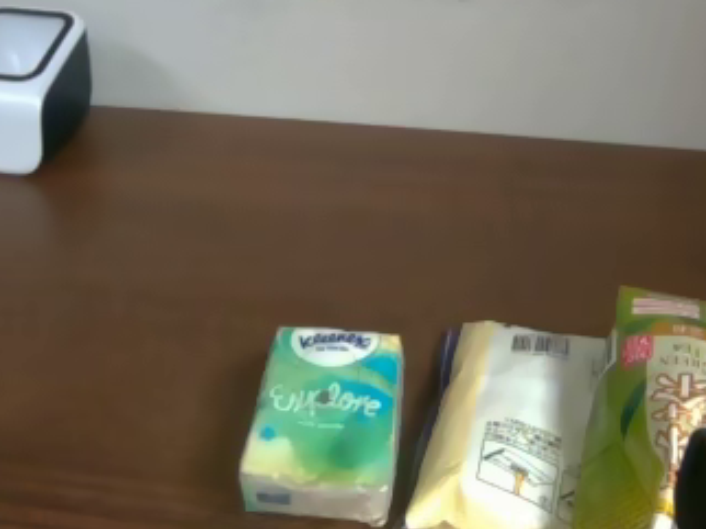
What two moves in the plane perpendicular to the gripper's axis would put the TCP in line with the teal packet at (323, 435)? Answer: left by 0.3cm, down by 11.1cm
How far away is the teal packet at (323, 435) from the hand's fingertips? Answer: ~16.7cm
